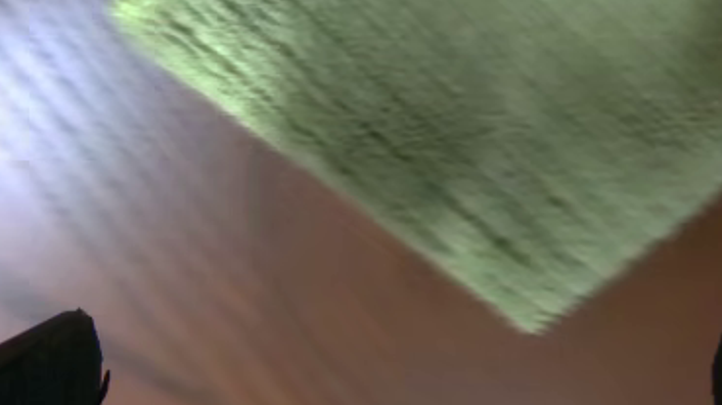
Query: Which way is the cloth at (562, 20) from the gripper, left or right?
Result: right
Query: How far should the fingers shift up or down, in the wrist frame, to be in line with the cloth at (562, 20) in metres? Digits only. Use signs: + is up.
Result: 0.037
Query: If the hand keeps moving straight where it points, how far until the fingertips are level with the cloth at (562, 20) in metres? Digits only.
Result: 0.063
